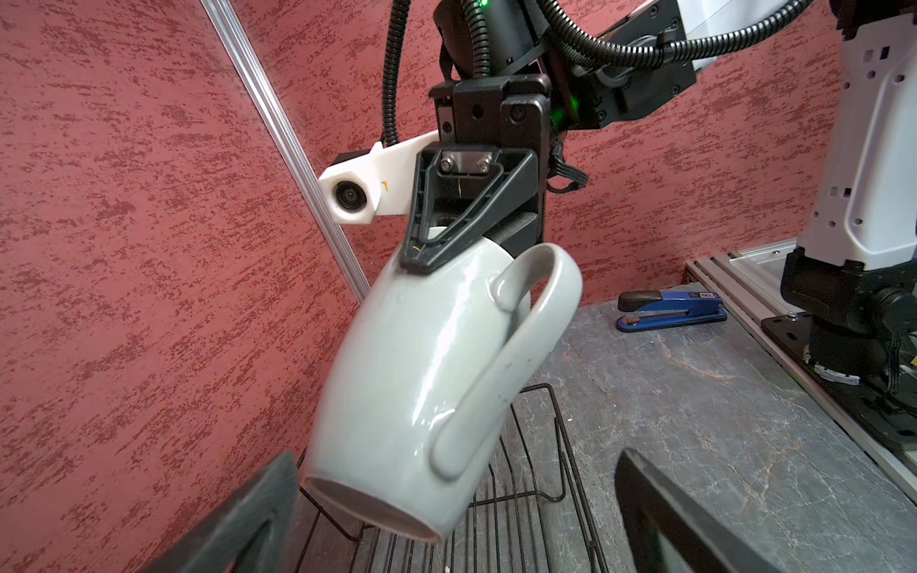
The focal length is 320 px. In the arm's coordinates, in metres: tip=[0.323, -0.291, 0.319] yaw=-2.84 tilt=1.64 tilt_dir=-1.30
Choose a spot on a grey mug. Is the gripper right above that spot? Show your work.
Grey mug: at (431, 377)
Going straight down, the gripper lands at: (455, 465)
Offset right in the picture: about -0.002 m
Offset up in the picture: about 0.017 m
Picture right, in the arm's axes = (cos(yaw), sin(yaw)) = (cos(-2.84), sin(-2.84)) = (-0.955, -0.297)
Picture up, in the arm's axes = (-sin(yaw), cos(yaw)) = (0.297, -0.955)
Move = offset right * picture right + offset up * picture up = -0.002 * (-0.955, -0.297) + 0.017 * (0.297, -0.955) = (0.007, -0.016) m
Target = tip + move = (0.323, -0.291) + (0.007, -0.016) = (0.330, -0.307) m
Distance to move = sqrt(0.007^2 + (-0.016)^2) = 0.017 m
Lined up (within 0.02 m)? 0.017 < 0.02, so yes
